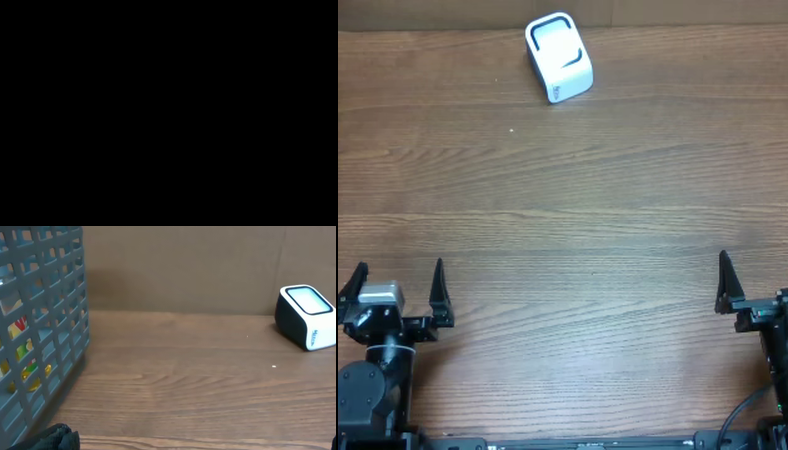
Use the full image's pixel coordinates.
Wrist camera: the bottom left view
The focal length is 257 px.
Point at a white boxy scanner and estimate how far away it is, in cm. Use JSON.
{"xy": [308, 317], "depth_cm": 45.7}
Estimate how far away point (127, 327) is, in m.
0.544
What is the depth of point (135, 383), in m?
0.384
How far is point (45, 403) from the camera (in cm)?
27.6
